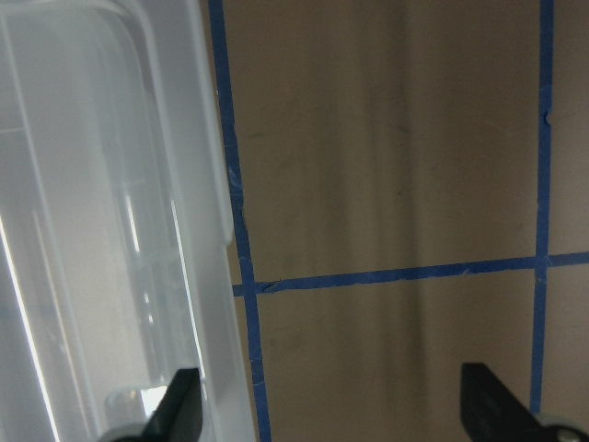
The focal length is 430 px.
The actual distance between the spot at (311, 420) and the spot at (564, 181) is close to 284 millimetres.
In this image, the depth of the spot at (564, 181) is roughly 333 millimetres.
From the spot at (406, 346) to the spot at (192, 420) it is 259 millimetres.
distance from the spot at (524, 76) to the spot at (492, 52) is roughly 31 millimetres
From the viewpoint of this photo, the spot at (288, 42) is 305 millimetres away.
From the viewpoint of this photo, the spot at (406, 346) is 358 millimetres away.
